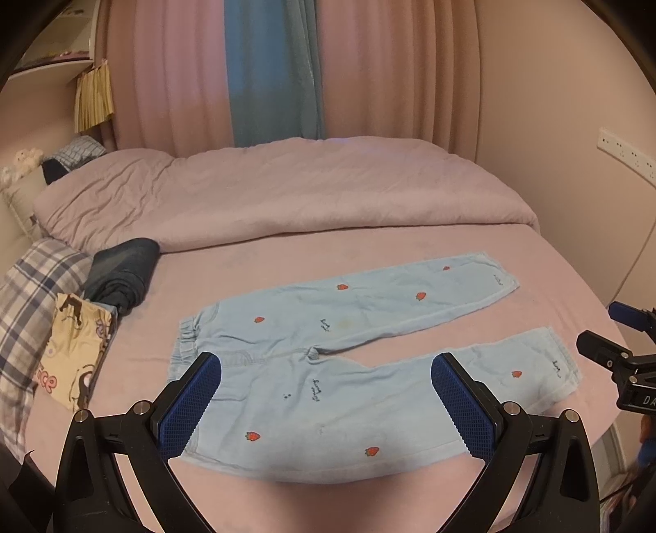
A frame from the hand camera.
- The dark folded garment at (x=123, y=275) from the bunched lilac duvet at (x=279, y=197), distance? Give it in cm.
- I'd say 43.6cm.
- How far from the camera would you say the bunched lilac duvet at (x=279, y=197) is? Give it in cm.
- That's 62.8cm.
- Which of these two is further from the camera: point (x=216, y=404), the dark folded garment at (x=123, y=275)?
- I'd go with the dark folded garment at (x=123, y=275).
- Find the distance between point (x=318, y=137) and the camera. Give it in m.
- I'd estimate 1.119m.
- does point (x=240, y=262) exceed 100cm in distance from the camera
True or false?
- false
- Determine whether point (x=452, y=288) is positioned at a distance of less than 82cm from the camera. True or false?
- true
